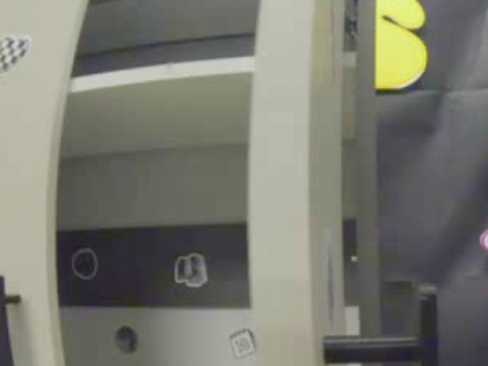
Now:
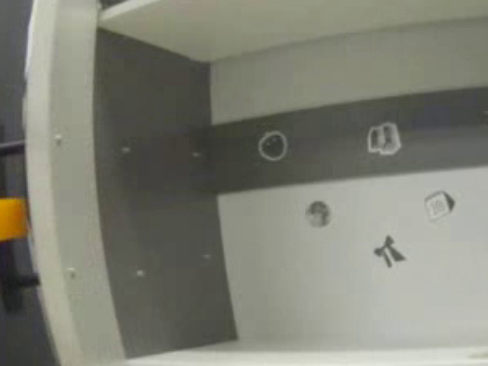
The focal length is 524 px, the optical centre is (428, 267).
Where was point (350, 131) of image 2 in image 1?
[159, 258]
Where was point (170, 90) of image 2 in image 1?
out of view
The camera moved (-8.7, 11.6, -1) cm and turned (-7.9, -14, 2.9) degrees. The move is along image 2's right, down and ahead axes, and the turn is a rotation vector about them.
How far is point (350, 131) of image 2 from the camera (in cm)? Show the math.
Same point in image 1: (159, 258)
Lens distortion: too large to triangulate
Estimated depth ≈ 66.2 cm
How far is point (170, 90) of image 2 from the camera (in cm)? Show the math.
Same point in image 1: out of view, so can't triangulate
Estimated depth ≈ 59.1 cm
